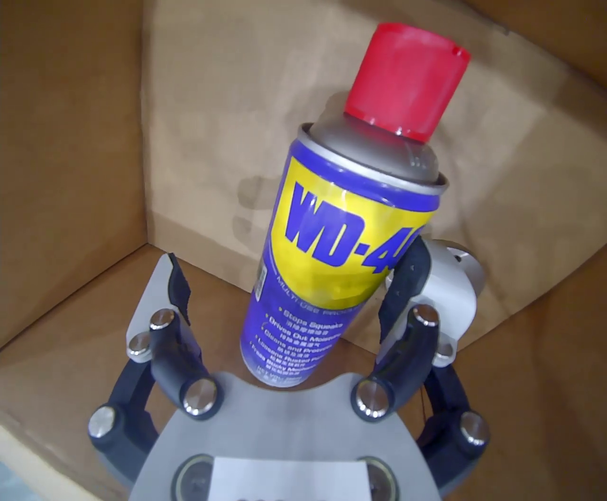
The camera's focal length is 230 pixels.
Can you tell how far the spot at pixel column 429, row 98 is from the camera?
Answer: Approx. 6.7cm
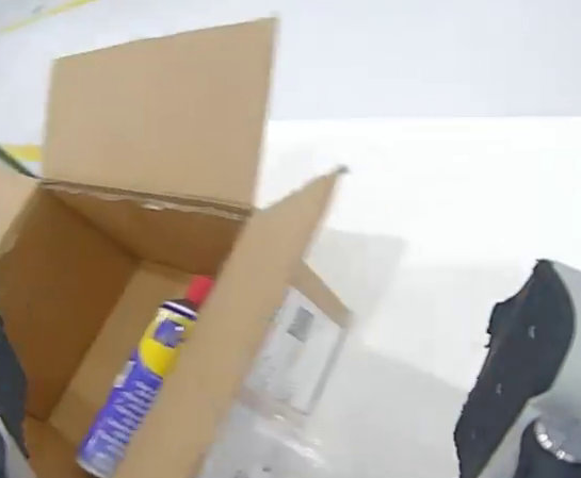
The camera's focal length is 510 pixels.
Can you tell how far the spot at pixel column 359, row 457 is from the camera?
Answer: Approx. 37.4cm
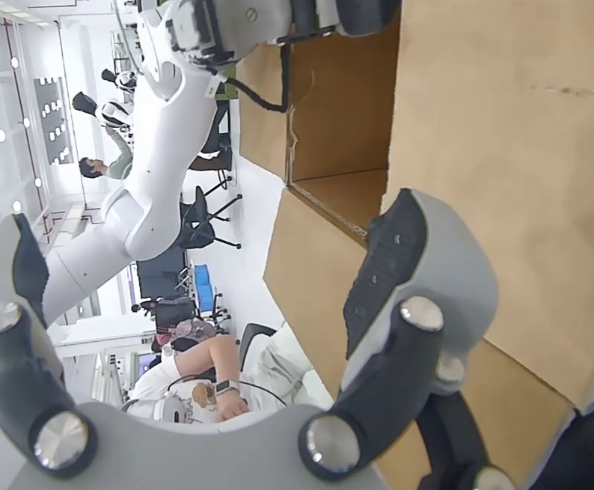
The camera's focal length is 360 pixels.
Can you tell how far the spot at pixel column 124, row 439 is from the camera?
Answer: Approx. 5.8cm
